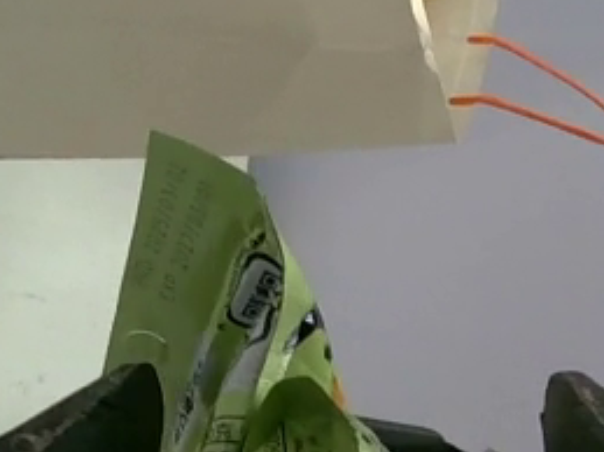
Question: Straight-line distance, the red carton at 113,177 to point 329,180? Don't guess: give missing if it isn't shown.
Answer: missing

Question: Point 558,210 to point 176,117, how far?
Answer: 61.0 cm

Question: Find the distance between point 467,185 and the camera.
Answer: 90.7 cm

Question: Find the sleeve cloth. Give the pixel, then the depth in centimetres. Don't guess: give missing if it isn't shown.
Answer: missing

